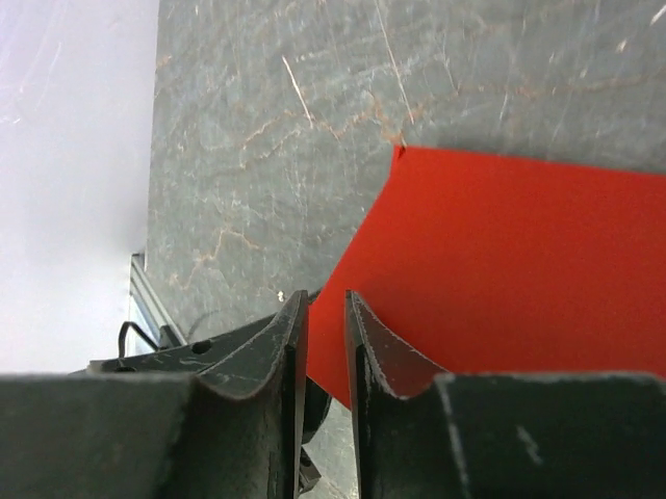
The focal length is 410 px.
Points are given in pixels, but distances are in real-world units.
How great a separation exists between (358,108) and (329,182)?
50 mm

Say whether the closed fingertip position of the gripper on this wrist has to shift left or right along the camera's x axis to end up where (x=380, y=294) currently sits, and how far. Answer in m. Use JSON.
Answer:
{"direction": "right", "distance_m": 0.021}

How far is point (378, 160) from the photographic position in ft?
0.75

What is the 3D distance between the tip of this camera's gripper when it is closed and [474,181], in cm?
7.4

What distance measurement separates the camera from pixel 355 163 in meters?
0.24

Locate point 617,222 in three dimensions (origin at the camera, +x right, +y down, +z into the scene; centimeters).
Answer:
(8.8, -0.8, 12.3)

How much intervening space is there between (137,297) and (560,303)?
2.282ft

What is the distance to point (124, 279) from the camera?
719 millimetres

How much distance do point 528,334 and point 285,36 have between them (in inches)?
10.51

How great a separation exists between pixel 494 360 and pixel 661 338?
0.139ft

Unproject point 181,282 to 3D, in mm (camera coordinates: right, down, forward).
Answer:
(-188, 40, 509)

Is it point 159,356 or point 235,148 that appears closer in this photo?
point 159,356

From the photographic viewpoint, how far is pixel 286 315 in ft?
0.38

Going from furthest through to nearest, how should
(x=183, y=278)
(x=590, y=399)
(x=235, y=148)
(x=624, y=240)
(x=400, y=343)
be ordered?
(x=183, y=278), (x=235, y=148), (x=624, y=240), (x=400, y=343), (x=590, y=399)

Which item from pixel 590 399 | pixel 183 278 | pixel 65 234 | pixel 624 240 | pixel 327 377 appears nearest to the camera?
pixel 590 399

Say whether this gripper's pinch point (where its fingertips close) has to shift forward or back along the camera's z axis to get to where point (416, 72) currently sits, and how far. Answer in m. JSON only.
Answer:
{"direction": "forward", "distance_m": 0.054}

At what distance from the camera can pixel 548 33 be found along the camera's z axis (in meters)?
0.15

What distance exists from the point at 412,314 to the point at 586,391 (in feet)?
0.37

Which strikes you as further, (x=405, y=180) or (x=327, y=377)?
(x=405, y=180)

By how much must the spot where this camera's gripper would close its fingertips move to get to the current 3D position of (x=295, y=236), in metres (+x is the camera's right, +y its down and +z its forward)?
(-0.024, -0.028, 0.148)

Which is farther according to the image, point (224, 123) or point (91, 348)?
point (91, 348)

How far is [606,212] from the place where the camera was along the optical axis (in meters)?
0.13

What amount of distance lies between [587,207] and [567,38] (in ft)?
0.22

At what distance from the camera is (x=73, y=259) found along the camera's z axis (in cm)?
65.7

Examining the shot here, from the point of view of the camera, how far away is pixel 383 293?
6.05 inches

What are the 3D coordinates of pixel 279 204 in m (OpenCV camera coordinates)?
(-0.040, -0.035, 0.313)

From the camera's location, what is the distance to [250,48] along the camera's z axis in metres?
0.34
